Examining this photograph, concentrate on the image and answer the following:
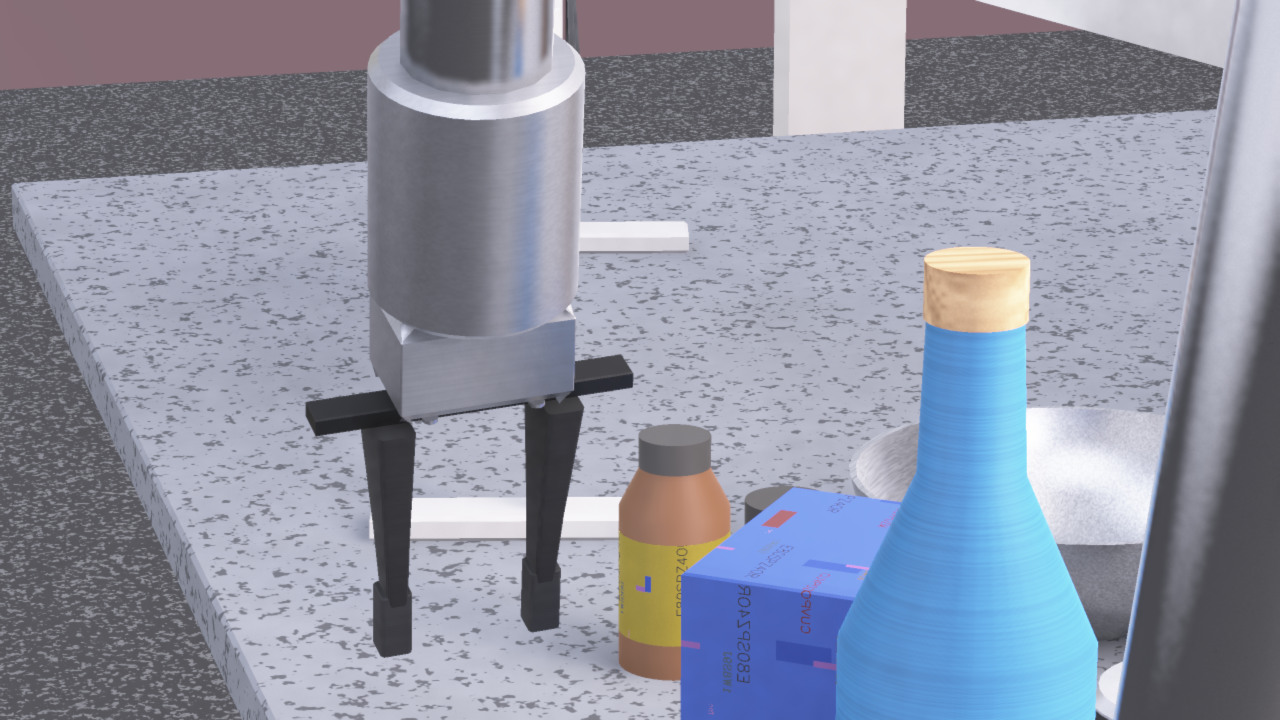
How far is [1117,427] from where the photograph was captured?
180.4 cm

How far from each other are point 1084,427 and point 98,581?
216.0cm

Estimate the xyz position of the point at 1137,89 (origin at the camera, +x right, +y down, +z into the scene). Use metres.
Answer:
(0.732, -0.398, 5.892)

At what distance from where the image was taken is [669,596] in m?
1.64

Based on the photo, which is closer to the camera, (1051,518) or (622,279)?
(1051,518)

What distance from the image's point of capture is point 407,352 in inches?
46.94

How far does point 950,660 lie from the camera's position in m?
1.14

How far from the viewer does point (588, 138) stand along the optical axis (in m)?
5.59

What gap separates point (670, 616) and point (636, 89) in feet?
14.02

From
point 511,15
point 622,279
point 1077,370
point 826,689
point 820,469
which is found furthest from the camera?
point 622,279

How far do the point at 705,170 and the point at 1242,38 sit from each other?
163.9 cm

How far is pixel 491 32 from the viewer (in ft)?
3.74

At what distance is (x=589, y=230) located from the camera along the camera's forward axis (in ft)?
7.57

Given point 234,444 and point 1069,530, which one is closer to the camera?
point 1069,530

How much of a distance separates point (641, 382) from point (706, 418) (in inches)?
2.75

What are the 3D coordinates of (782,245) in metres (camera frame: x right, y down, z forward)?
(0.083, -0.066, 2.321)

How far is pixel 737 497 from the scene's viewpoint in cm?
188.1
